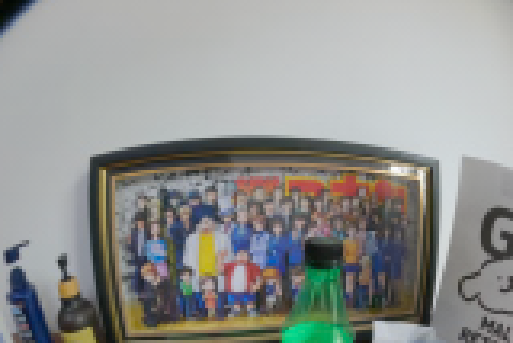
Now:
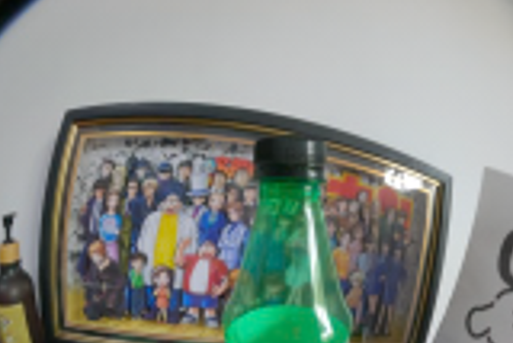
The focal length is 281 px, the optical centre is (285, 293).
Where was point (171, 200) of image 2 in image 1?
[205, 221]
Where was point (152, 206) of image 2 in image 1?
[190, 229]
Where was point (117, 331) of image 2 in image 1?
[174, 332]
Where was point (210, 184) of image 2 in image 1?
[234, 203]
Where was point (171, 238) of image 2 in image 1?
[210, 252]
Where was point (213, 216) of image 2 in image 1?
[241, 229]
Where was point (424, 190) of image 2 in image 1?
[416, 177]
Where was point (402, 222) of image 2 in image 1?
[399, 208]
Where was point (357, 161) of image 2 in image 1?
[354, 164]
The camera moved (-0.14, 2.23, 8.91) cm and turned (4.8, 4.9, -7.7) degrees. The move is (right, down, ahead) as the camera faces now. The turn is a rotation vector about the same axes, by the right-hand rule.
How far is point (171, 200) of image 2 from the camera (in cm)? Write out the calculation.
Match in image 1: (205, 221)
Lens distortion: too large to triangulate
Estimated depth ~ 32.2 cm
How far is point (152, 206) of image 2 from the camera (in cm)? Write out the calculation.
Match in image 1: (190, 229)
Lens distortion: too large to triangulate
Estimated depth ~ 31.6 cm
